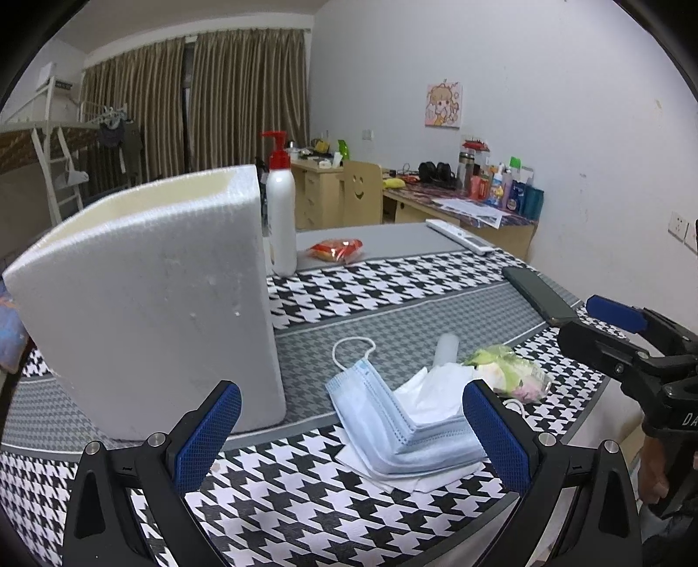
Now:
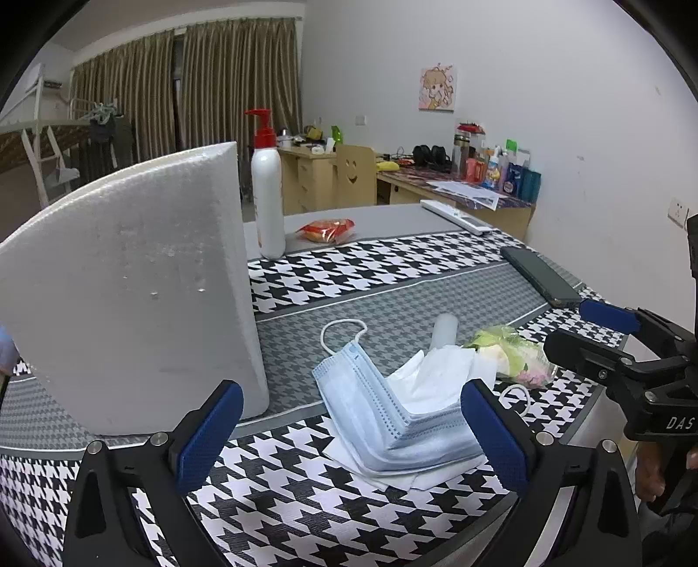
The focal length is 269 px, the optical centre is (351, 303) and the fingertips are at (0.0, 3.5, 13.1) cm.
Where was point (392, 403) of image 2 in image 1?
[399, 414]
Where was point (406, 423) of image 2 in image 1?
[412, 431]
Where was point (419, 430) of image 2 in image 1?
[422, 437]
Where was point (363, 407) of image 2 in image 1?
[373, 417]
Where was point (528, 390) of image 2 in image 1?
[523, 404]
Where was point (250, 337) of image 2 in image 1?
[273, 354]
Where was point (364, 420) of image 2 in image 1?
[374, 429]
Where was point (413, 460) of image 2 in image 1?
[417, 464]
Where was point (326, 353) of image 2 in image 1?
[337, 368]
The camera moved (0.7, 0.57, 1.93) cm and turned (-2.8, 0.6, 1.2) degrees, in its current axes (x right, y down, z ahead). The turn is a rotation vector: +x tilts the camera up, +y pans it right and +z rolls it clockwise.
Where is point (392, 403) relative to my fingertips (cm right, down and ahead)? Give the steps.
Match in image 1: (399, 414)
Lens distortion: small
Without the rotation = (399, 414) rotated by (2.8, -0.6, -1.2) degrees = (397, 398)
Disparity in x = 397 - 392 = 5 px, too small to triangulate
Depth by eye ~ 12.9 cm
Right of the camera ~ 2.1 cm
Down from the camera ~ 5.1 cm
Offset = (right, down, depth) - fingertips = (2.1, 5.1, 12.9) - (0.0, 3.5, 13.1) = (2.1, 1.6, -0.2) cm
If I closed now, would that point be between the fingertips? maybe
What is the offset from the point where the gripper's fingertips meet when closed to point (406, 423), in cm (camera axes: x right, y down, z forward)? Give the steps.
Match in image 1: (412, 431)
Lens distortion: too large to triangulate
Depth by eye ~ 11.5 cm
Right of the camera ~ 2.6 cm
Down from the camera ~ 5.6 cm
Offset = (right, down, depth) - fingertips = (2.6, 5.6, 11.5) - (0.0, 3.5, 13.1) = (2.6, 2.1, -1.6) cm
If I closed now, would that point be between the fingertips? maybe
